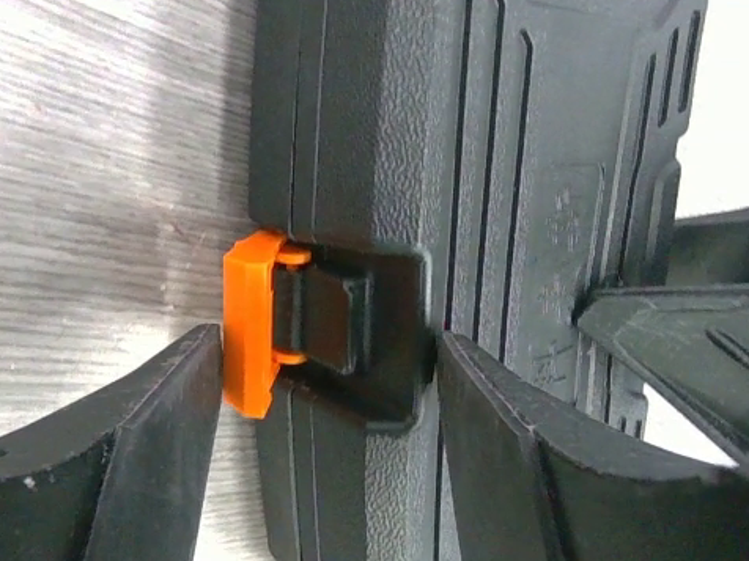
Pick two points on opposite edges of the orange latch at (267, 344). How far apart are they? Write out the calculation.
Physical size ≈ 4.4 cm
Endpoints: (267, 233), (267, 409)
Size in pixels = 409 - 233 = 176 px
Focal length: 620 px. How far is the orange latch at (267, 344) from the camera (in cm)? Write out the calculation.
Distance = focal length · physical size / size in pixels = 620 · 4.4 / 176 = 15.5 cm
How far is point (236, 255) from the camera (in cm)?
14.8
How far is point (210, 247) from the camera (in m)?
0.176
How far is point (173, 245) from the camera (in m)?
0.170
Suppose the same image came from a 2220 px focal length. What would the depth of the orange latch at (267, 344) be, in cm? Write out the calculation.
Distance = focal length · physical size / size in pixels = 2220 · 4.4 / 176 = 55.5 cm
